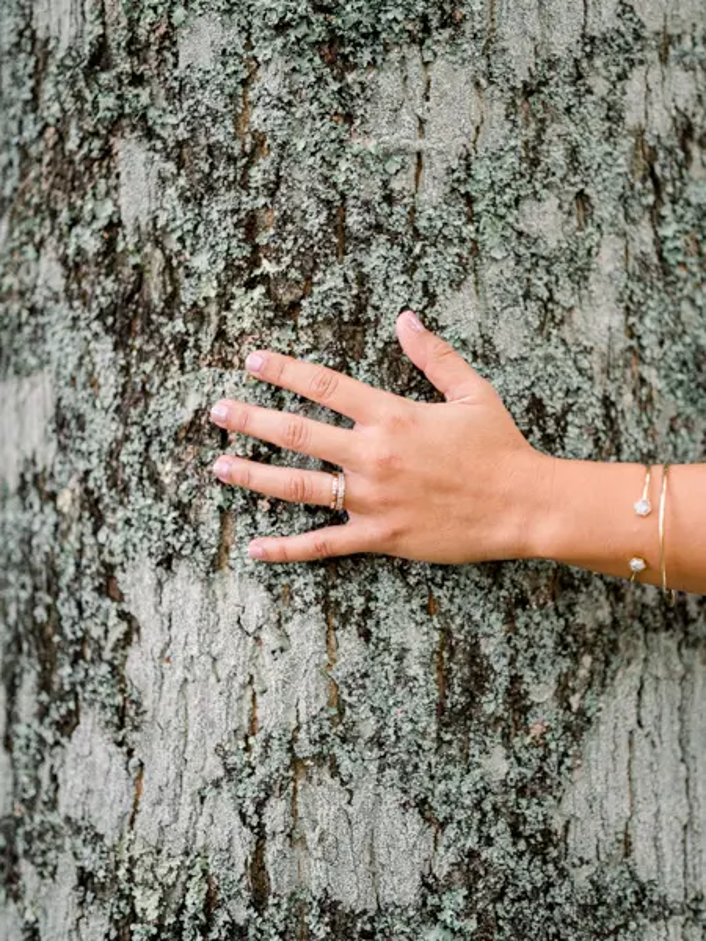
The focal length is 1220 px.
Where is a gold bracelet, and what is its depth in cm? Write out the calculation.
Pixel: (661, 540)
Opposite edges: (664, 465), (670, 606)
Span in the image = √((670 − 664)² + (606 − 465)²) = 141 px
Real span ≈ 6.9 cm
Depth = focal length × real span / span in the image = 1220 × 6.9 / 141 = 59.7 cm
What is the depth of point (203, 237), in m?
0.579
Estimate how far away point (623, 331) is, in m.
0.602
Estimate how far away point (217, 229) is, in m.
0.576
